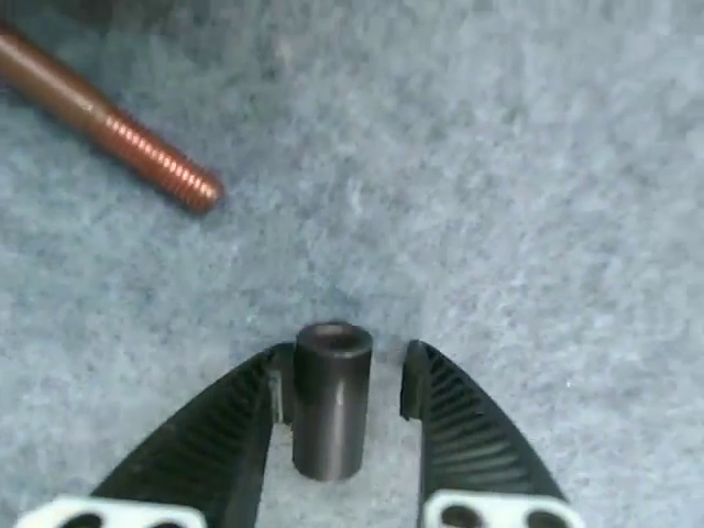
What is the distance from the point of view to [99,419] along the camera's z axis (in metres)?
0.130

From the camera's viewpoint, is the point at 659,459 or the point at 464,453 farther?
the point at 659,459

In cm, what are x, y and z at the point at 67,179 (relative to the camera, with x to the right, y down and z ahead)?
(-6.6, -1.9, 11.2)

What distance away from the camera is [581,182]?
113 mm

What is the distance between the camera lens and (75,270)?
119 millimetres

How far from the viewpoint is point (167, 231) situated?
0.380 ft

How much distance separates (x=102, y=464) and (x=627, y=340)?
0.141 m

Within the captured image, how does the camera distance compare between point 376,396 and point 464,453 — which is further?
point 376,396

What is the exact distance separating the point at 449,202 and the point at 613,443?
0.081 metres

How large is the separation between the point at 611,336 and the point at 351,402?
0.067 meters

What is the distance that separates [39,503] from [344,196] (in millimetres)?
121

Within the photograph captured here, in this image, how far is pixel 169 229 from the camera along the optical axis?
11.6 centimetres

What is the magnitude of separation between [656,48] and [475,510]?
3.87 inches

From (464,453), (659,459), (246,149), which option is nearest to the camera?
(464,453)

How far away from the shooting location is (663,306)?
0.400 feet

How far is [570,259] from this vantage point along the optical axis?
118mm

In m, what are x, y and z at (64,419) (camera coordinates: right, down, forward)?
(-0.077, 0.041, 0.130)

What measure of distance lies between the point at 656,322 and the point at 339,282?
0.079 metres

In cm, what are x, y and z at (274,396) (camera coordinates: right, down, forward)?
(-1.9, 3.0, 11.1)

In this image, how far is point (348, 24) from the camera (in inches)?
4.03

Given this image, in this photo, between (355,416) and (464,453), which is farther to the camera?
(355,416)

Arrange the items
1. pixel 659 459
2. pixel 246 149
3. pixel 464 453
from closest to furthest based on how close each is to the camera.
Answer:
pixel 464 453 → pixel 246 149 → pixel 659 459

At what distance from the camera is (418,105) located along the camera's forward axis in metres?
0.107
